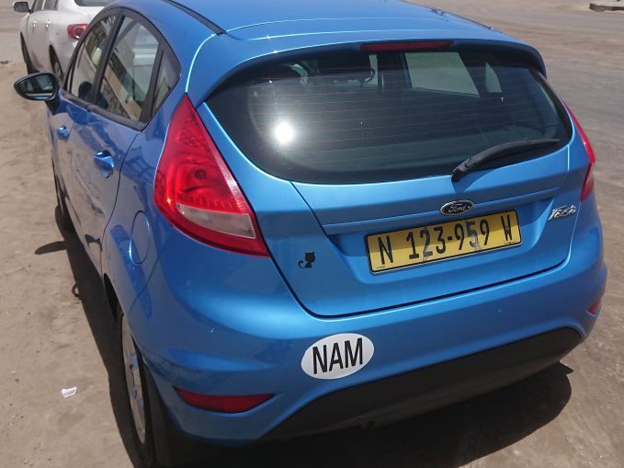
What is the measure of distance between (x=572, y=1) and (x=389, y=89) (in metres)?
28.3

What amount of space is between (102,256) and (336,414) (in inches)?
52.1

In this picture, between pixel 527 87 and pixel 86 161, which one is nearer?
pixel 527 87

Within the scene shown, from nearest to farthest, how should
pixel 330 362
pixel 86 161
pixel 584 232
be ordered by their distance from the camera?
pixel 330 362 → pixel 584 232 → pixel 86 161

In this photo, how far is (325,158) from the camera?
8.02 ft

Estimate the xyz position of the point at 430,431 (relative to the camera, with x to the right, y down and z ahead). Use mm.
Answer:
(501, 834, 3132)

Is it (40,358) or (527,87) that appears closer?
(527,87)

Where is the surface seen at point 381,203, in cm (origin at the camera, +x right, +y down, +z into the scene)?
(23, -10, 241)

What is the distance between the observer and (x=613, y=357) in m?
3.61

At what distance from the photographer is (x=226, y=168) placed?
238cm

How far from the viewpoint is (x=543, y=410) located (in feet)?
10.6

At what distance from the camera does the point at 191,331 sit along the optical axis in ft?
7.87

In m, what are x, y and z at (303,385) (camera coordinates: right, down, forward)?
(-0.03, 0.49, 2.38)

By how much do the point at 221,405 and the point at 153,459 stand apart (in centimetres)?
55

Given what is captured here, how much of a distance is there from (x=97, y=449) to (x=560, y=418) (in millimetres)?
1950

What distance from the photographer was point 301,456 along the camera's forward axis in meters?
3.01

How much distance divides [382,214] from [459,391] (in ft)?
2.40

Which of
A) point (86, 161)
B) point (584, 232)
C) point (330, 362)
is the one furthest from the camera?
point (86, 161)

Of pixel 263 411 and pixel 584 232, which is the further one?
pixel 584 232

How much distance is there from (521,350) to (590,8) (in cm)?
2503

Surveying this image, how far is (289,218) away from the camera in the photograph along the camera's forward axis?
2335mm

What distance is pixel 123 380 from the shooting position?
316cm

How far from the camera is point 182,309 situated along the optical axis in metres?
2.41
